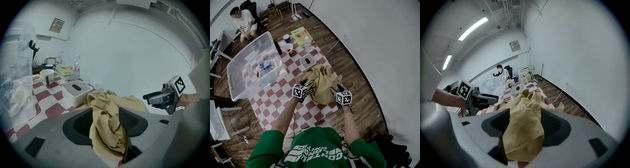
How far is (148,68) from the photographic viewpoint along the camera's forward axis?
84.0 centimetres

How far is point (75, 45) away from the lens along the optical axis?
127.8 cm

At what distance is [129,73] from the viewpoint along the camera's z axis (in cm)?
100.7

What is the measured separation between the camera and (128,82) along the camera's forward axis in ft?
3.50

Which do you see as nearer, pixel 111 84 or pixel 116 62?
pixel 116 62

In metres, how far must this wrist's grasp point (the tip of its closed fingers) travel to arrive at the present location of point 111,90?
1.16

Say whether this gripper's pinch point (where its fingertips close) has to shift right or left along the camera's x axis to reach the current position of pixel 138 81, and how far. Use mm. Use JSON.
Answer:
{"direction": "right", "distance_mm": 691}

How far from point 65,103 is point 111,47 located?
1.26 metres

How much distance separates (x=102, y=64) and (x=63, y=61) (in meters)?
1.88

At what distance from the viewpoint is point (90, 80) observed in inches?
55.27

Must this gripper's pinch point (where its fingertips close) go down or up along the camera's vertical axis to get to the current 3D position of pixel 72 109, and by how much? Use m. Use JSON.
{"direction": "down", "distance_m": 0.066}

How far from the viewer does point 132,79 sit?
101.3 cm

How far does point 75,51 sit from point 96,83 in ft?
4.35

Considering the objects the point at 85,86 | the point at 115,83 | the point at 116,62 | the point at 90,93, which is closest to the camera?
the point at 90,93

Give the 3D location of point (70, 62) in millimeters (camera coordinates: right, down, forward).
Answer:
(-1297, -799, 1533)

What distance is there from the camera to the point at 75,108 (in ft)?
0.67

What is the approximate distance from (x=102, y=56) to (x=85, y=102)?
3.808 ft

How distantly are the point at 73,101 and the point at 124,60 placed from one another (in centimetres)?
112.0

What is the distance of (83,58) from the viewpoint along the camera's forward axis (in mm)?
1305

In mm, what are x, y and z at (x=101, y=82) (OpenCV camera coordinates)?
(-120, -32, 1303)

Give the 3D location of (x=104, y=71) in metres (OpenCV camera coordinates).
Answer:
(-0.048, -0.305, 1.201)

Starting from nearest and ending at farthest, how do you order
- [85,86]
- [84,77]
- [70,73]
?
[85,86] < [70,73] < [84,77]

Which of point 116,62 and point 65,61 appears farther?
point 65,61

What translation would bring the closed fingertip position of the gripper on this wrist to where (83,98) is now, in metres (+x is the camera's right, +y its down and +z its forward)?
(-0.128, 0.025, 0.139)

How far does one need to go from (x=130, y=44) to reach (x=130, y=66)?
0.49 metres

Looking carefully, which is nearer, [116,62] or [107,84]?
[116,62]

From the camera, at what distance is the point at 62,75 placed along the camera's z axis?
13.23 inches
